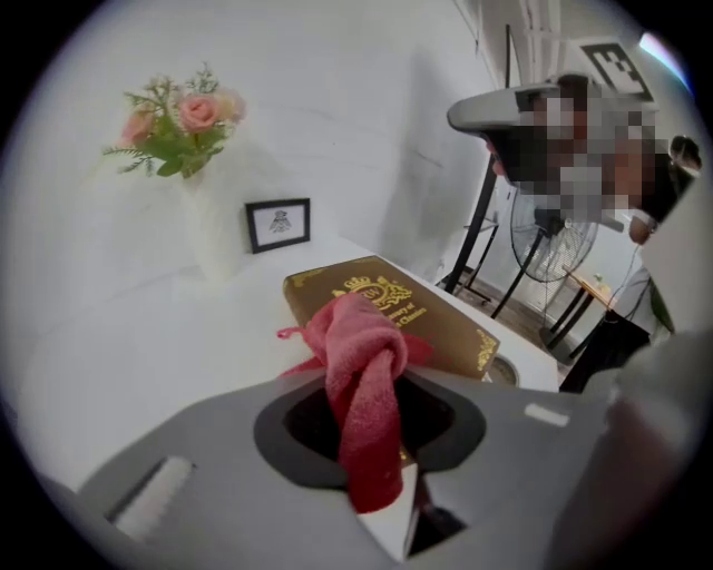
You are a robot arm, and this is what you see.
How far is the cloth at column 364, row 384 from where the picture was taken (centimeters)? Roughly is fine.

roughly 8 cm

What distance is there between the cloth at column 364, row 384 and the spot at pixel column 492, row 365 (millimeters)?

roughly 207 mm

